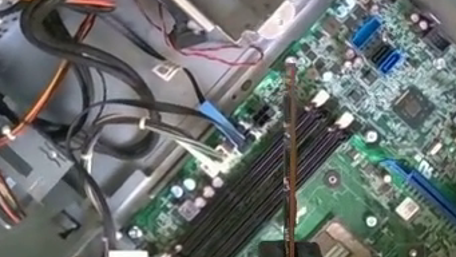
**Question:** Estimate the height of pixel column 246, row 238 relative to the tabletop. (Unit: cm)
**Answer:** Its height is 1.8 centimeters.

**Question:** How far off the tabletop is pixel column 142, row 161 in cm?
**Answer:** It's 0.0 centimeters up.

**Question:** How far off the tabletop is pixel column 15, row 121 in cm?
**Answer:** Its height is 5.5 centimeters.

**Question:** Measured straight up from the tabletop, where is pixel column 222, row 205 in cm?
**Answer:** It's 1.8 centimeters up.

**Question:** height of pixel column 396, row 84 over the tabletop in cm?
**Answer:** It's 1.5 centimeters up.

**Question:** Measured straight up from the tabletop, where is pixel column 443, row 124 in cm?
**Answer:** It's 1.5 centimeters up.

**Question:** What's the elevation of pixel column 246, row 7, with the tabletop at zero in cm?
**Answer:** It's 0.0 centimeters up.

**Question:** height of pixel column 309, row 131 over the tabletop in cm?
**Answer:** Its height is 2.0 centimeters.

